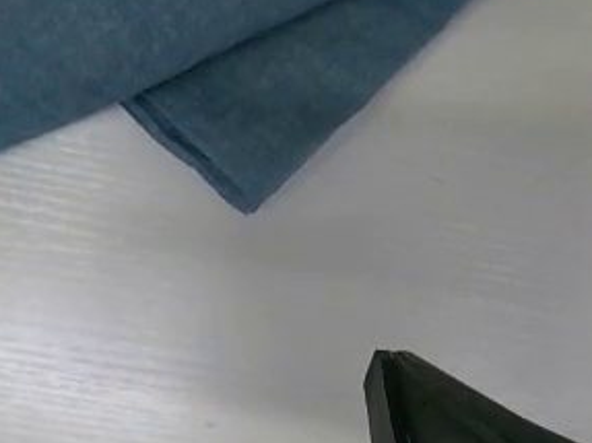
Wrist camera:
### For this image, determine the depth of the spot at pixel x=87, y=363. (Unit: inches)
9.4 in.

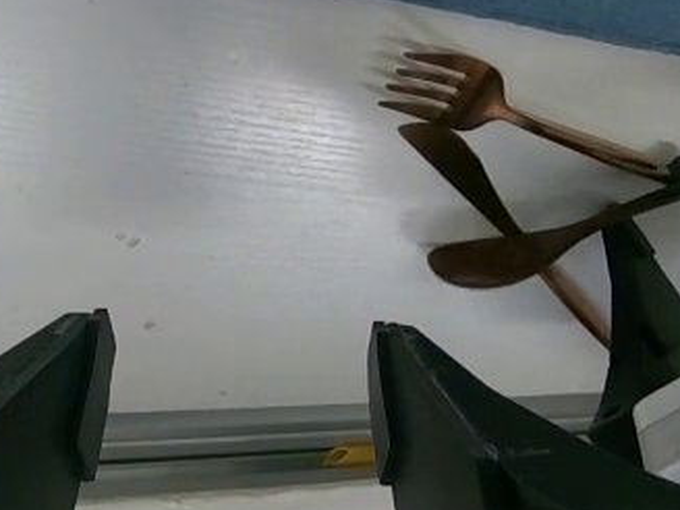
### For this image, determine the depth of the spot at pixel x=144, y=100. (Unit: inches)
9.9 in.

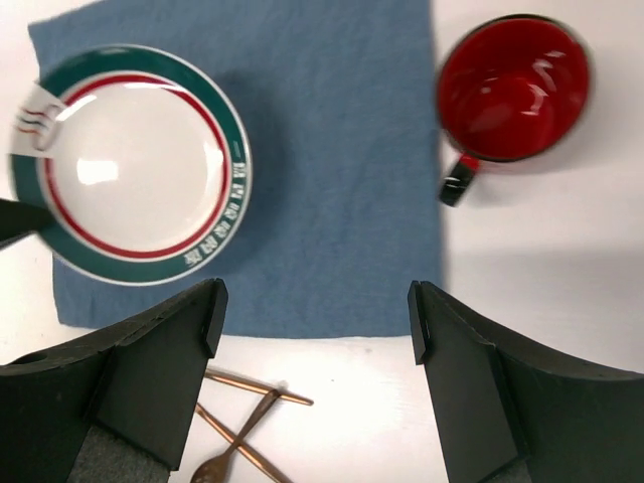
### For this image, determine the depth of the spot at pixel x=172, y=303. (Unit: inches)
4.6 in.

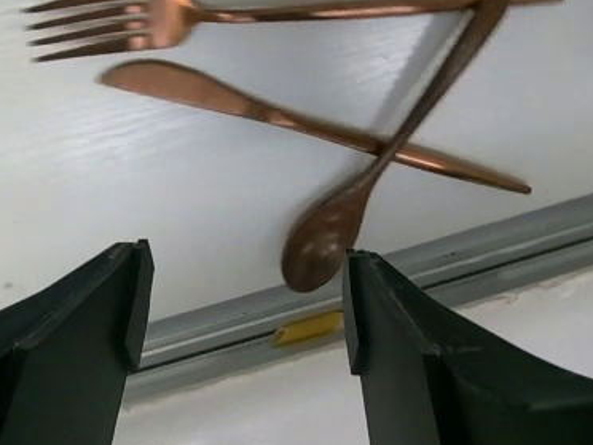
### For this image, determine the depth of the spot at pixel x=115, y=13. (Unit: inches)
8.9 in.

